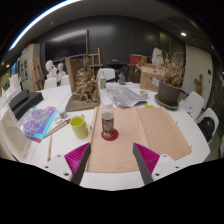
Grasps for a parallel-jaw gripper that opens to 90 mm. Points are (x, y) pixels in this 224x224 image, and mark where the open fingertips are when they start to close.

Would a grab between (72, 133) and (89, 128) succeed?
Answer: No

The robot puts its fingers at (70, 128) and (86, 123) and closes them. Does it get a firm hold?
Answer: Yes

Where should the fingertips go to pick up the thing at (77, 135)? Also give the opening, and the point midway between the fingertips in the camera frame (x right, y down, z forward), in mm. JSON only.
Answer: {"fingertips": [[70, 128], [86, 122]], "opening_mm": 90, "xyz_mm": [-168, 69, 408]}

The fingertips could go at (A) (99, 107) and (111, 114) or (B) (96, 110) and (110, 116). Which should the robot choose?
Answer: A

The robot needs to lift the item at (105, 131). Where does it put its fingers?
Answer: [[99, 110], [115, 109]]

